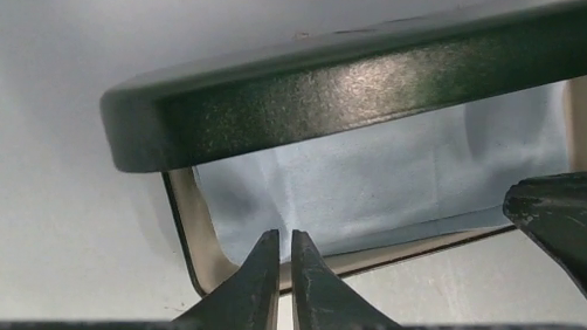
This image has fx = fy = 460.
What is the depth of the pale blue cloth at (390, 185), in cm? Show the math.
True size ≈ 14.3 cm
Endpoints: (214, 225), (568, 145)
Size in pixels = √((568 − 214)² + (225 − 145)²) = 363 px
Distance from the camera = focal length × true size ÷ size in pixels = 460 × 14.3 ÷ 363 = 18.1 cm
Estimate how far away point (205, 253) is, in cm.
16.3
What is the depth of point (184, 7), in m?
0.147
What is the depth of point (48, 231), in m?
0.153
